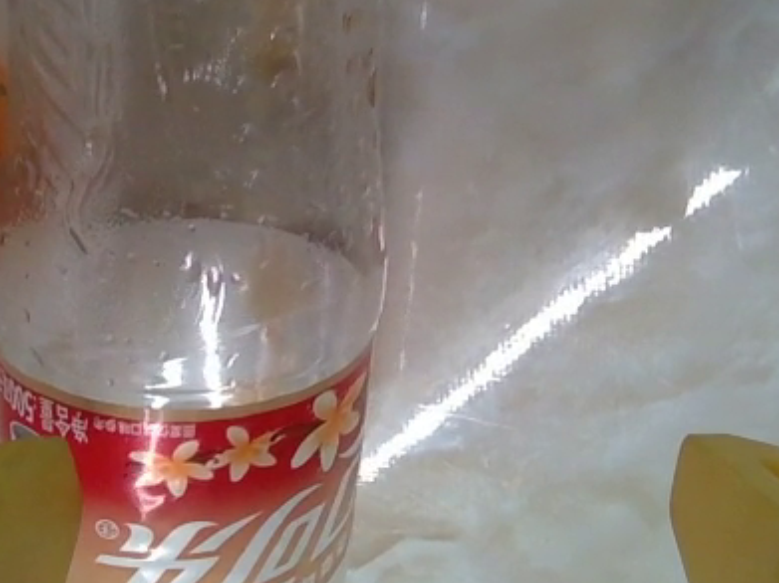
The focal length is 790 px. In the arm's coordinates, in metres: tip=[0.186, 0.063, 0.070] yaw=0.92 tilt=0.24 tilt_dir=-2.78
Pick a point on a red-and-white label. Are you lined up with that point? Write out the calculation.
Red-and-white label: at (218, 510)
Going straight down, the gripper lands at: (440, 256)
Offset right in the picture ≈ -0.024 m
Offset up in the picture ≈ -0.015 m
Picture right, in the arm's axes = (cos(yaw), sin(yaw)) = (cos(0.92), sin(0.92)) = (0.606, 0.796)
Picture up, in the arm's axes = (-sin(yaw), cos(yaw)) = (-0.796, 0.606)
Move = offset right × picture right + offset up × picture up = -0.024 × (0.606, 0.796) + (-0.015) × (-0.796, 0.606) = (-0.003, -0.028) m
Goal = tip + move = (0.186, 0.063) + (-0.003, -0.028) = (0.183, 0.035) m
Distance to move = √((-0.003)² + (-0.028)²) = 0.028 m
Lined up (within 0.02 m)? 0.028 ≥ 0.02, so no
